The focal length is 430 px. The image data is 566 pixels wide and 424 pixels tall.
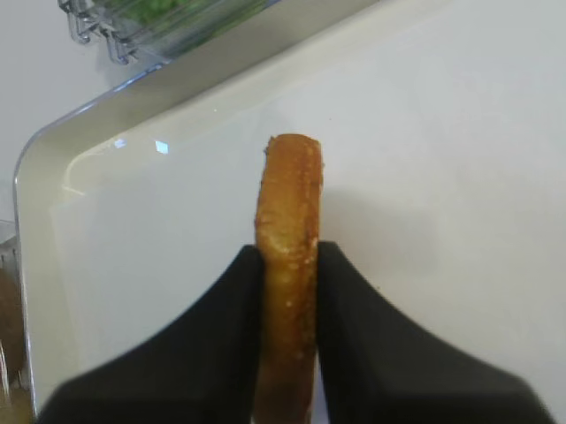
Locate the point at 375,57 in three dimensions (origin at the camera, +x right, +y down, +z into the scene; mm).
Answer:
(41, -61, 197)

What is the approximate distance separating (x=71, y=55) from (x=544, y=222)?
28.5 centimetres

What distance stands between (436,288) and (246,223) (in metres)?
0.09

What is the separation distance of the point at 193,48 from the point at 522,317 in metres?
0.18

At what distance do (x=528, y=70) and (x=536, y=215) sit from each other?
0.186 feet

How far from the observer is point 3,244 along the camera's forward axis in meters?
0.27

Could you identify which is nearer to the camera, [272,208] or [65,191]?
[272,208]

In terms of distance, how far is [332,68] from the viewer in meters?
0.20

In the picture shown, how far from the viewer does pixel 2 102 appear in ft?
1.01

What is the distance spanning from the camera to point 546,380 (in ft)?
0.50

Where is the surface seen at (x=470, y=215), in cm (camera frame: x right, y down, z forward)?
(7.3, 0.9, 17.1)

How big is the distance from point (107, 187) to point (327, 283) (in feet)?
0.63

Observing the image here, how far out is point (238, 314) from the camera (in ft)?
0.26

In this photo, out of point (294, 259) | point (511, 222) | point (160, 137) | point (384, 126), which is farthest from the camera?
point (160, 137)

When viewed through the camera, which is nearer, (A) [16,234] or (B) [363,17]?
(B) [363,17]

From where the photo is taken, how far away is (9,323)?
234mm

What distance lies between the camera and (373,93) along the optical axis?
0.20 m

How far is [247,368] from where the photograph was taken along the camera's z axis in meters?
0.08

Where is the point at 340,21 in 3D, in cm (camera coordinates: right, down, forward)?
(2.7, -8.1, 20.7)

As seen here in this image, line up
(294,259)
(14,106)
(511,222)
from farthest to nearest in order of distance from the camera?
1. (14,106)
2. (511,222)
3. (294,259)

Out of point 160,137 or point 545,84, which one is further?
point 160,137

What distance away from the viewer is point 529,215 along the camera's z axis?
16.3cm

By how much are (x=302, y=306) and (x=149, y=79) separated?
0.543 ft
